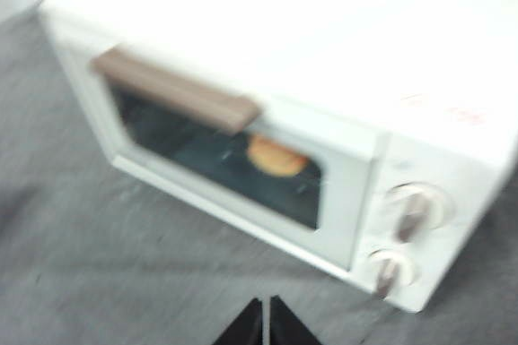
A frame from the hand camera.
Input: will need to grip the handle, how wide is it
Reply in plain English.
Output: To fit around the handle, the fingers should spread 2.4 cm.
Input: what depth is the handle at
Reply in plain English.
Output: The distance between the camera and the handle comes out to 24.8 cm.
